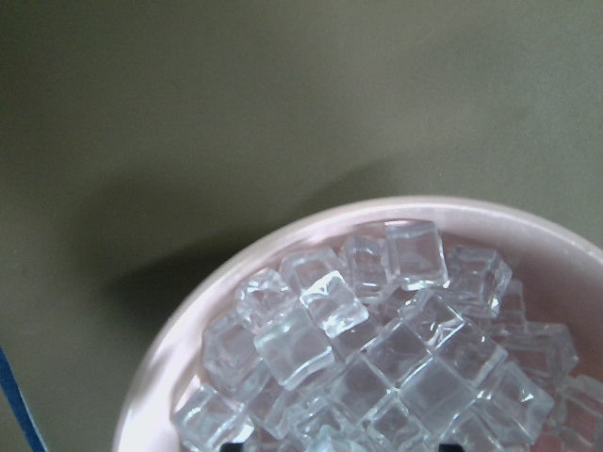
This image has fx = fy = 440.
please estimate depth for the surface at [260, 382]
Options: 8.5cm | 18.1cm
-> 18.1cm
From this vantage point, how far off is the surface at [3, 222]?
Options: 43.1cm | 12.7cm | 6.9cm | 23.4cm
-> 23.4cm
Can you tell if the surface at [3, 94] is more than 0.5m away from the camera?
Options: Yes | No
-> No
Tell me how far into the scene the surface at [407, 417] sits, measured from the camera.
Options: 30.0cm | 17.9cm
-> 17.9cm
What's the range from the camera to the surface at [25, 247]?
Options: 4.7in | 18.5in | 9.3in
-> 9.3in
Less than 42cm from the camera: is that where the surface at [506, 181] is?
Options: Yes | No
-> Yes
